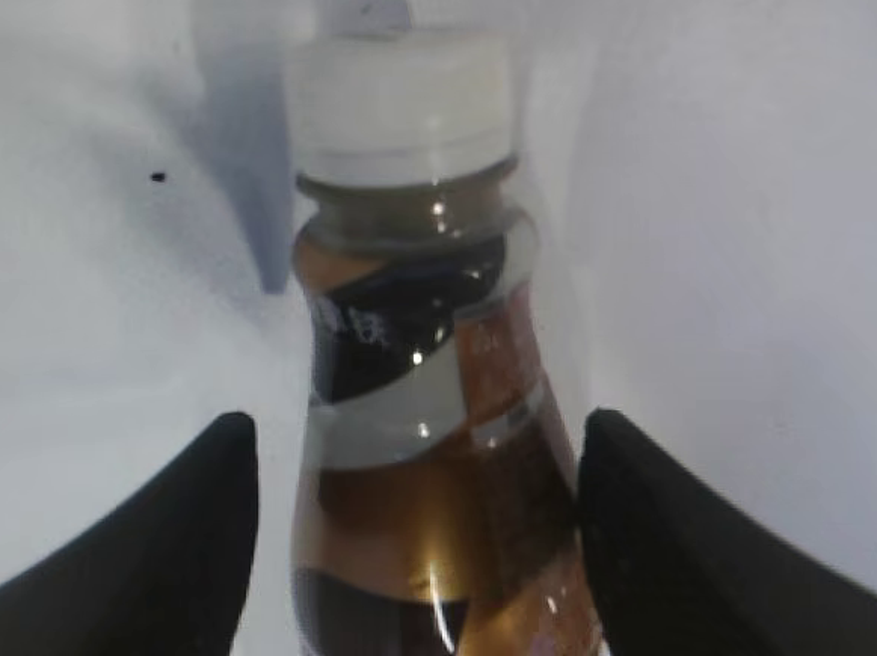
distance gripper fingertips→the bottle? I need it in metres. Leave out the unit.

0.018

